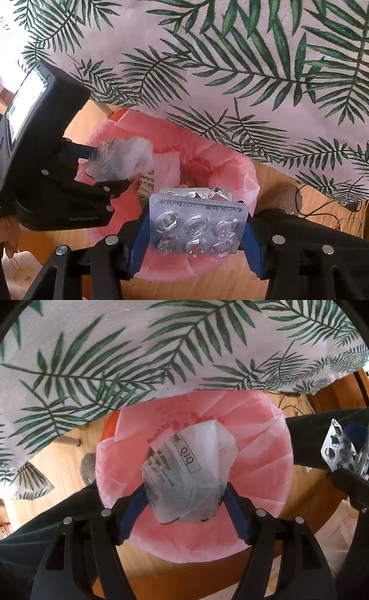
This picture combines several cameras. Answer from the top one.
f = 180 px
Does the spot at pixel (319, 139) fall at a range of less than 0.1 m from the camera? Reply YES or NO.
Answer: NO
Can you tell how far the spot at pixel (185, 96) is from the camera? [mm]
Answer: 189 mm
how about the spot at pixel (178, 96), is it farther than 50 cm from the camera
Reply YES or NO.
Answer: NO
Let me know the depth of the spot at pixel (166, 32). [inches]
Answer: 4.5 in
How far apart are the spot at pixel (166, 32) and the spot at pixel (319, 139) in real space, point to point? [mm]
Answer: 172 mm
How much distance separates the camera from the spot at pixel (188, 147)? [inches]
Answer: 16.6 in
